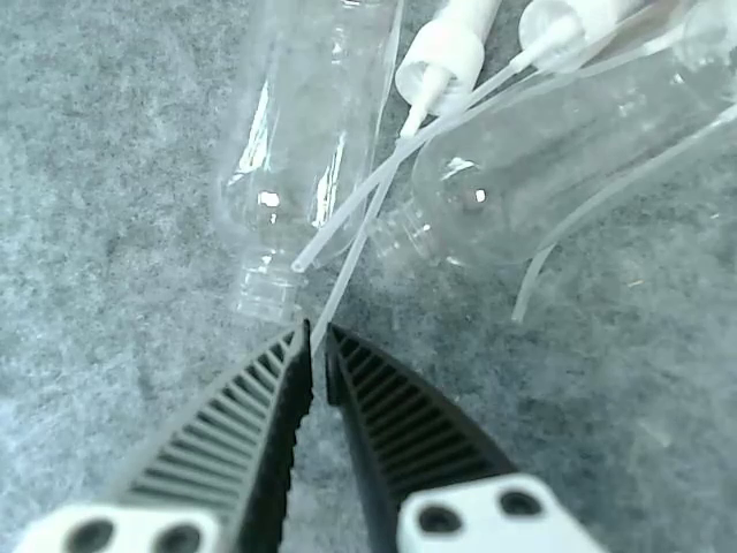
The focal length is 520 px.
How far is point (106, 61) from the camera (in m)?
0.188
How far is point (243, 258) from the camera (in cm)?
16.5
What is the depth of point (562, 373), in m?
0.150
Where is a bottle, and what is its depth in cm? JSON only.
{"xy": [311, 92], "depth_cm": 18.0}
